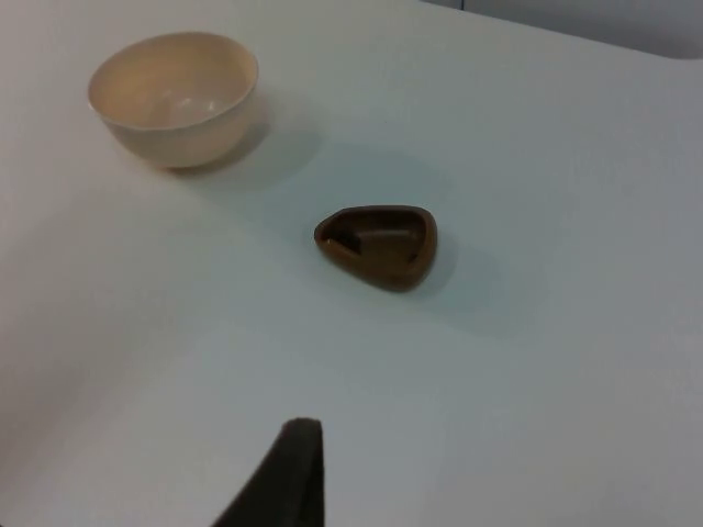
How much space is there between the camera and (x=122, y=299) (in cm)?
50.7

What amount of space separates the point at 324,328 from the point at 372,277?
0.054m

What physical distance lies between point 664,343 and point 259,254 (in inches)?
11.80

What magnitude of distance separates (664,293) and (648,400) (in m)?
0.093

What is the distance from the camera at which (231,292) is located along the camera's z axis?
0.506m

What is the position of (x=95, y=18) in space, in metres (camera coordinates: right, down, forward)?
(-0.299, -0.311, 0.792)

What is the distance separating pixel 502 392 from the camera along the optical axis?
1.434 feet

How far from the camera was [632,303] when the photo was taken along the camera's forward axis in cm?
47.9

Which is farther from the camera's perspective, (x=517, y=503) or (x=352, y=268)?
(x=352, y=268)

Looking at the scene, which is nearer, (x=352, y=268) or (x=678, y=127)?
(x=352, y=268)

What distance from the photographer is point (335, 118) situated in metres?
0.642

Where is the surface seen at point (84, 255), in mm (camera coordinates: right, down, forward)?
(-213, -22, 539)

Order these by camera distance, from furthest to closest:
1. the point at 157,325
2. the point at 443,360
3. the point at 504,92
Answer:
the point at 504,92
the point at 157,325
the point at 443,360

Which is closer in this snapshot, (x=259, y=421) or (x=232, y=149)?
(x=259, y=421)

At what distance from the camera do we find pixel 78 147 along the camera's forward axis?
2.071ft

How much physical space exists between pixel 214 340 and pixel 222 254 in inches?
3.33

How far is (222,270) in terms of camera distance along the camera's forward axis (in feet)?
1.708

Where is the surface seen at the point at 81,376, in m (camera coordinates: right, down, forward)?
(-0.184, 0.064, 0.464)

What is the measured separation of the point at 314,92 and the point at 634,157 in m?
0.305

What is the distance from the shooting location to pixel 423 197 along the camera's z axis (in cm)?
56.4

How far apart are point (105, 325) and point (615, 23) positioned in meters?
0.595

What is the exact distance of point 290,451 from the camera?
0.334ft

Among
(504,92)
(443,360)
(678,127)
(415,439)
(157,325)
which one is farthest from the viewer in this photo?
(504,92)
